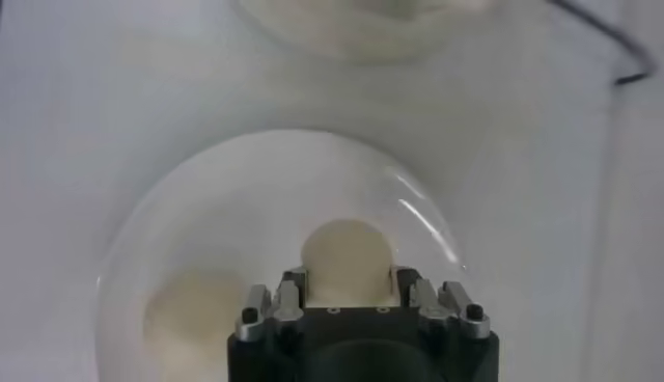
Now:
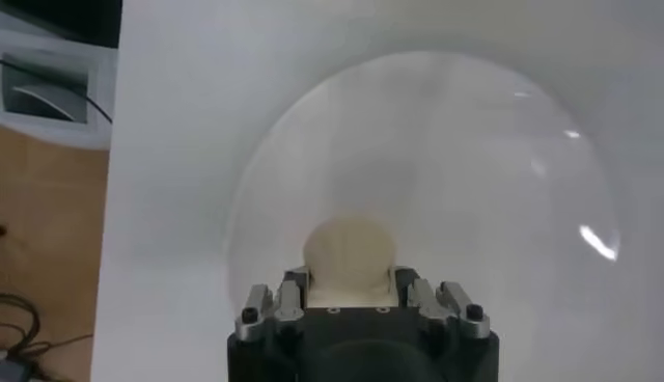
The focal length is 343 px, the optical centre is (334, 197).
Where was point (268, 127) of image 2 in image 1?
[142, 193]
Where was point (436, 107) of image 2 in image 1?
[304, 177]
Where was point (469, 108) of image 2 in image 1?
[335, 178]
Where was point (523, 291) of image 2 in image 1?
hidden
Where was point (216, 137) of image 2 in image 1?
[88, 203]
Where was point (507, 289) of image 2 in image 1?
hidden
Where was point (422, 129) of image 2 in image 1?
[293, 196]
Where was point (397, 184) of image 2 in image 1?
[271, 246]
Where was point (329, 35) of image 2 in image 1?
[205, 107]
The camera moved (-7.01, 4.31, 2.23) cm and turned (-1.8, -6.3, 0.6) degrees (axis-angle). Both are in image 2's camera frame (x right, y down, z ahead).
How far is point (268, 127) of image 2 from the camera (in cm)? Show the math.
Same point in image 1: (142, 193)
Lens distortion: small
With the camera's turn undone = (142, 193) rotated by (1.8, 6.3, -0.6) degrees = (189, 184)
Parallax in x = 189 - 268 = -79 px
Pixels from centre = 189 - 334 = -145 px
Depth = (focal length * move right - pixels from centre * move ahead) / parallax = (343 * (-7.01) - (-145) * 2.23) / (-79) = (-2404.43 - (-323.35)) / (-79) = -2081.08 / (-79) = 26.3 cm
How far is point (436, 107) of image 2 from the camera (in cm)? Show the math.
Same point in image 1: (304, 177)
Lens distortion: small
With the camera's turn undone = (304, 177) rotated by (1.8, 6.3, -0.6) degrees = (342, 166)
Parallax in x = 342 - 436 = -94 px
Pixels from centre = 342 - 334 = 8 px
Depth = (focal length * move right - pixels from centre * move ahead) / parallax = (343 * (-7.01) - 8 * 2.23) / (-94) = (-2404.43 - 17.84) / (-94) = -2422.27 / (-94) = 25.8 cm
